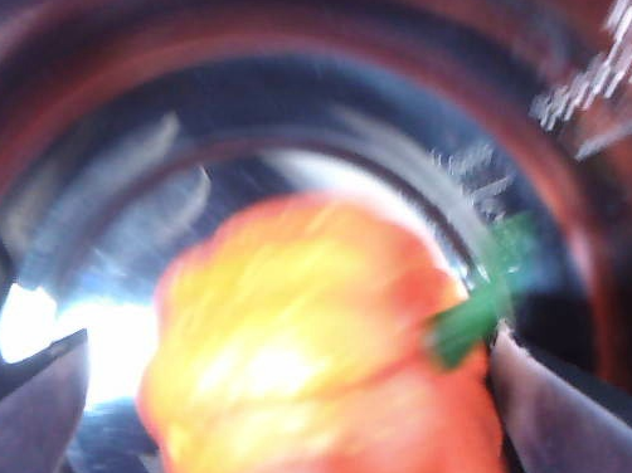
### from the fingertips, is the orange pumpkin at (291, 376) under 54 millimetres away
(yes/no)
Yes

